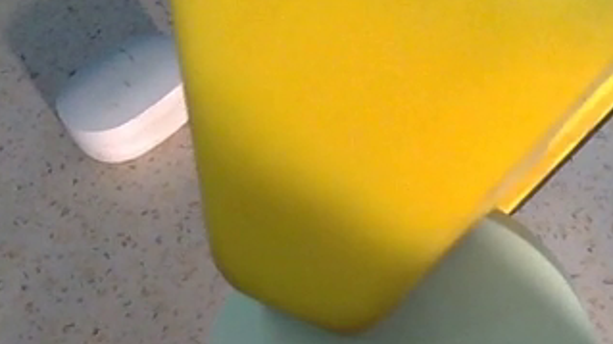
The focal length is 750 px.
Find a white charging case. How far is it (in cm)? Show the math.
Location: (120, 106)
Endpoints: (102, 58), (156, 145)
Size in the image = √((156 - 102)² + (145 - 58)²) = 102 px
True size ≈ 4.1 cm
Depth = focal length × true size / size in the image = 750 × 4.1 / 102 = 30.1 cm
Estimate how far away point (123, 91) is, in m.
0.295
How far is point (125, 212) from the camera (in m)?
0.297
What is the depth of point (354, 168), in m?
0.052
